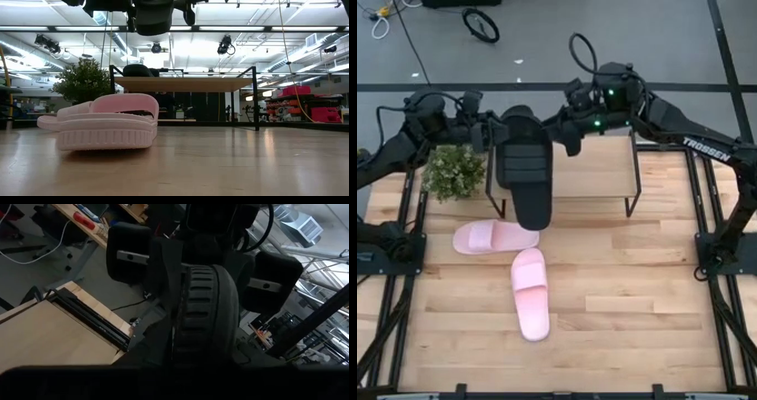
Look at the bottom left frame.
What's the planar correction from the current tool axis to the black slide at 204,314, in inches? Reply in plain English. Before approaching the black slide at 204,314, the arm must first move 0.2 inches to the right and 1.0 inches up.
